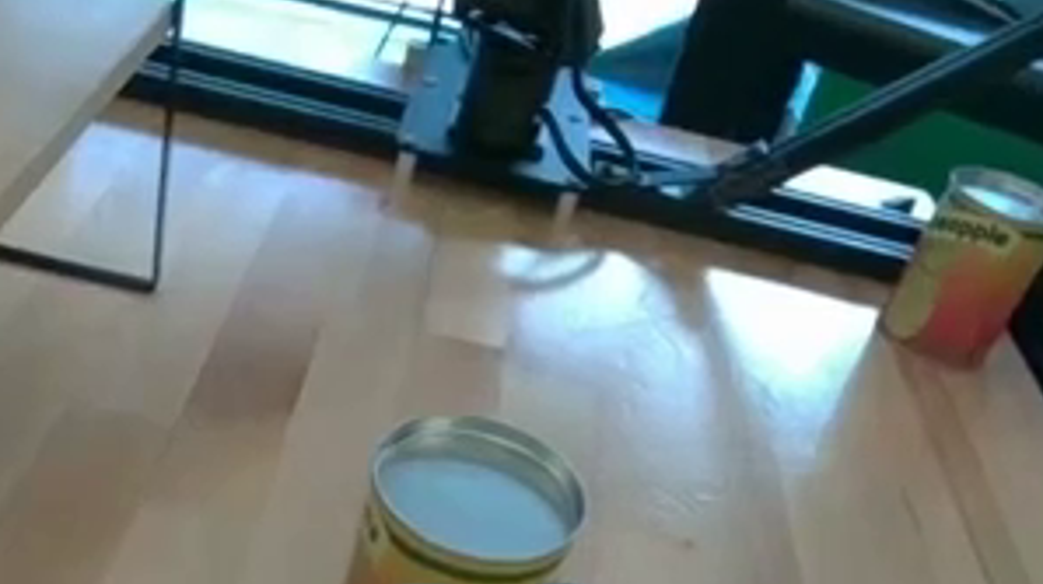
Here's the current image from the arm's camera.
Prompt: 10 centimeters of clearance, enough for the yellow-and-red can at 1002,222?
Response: Yes

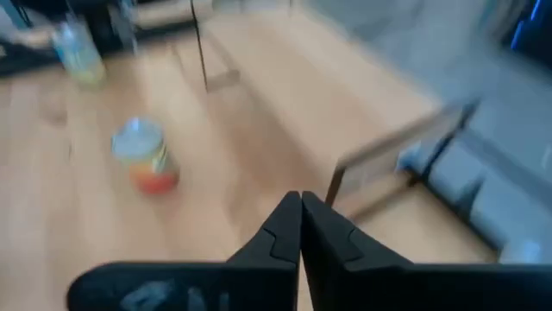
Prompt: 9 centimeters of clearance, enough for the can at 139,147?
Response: Yes

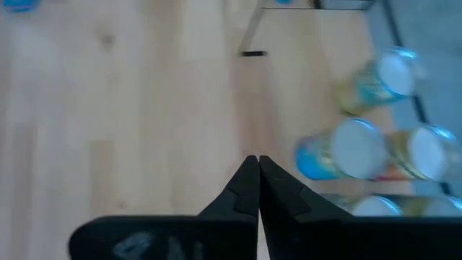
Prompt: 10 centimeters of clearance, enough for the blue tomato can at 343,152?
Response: Yes

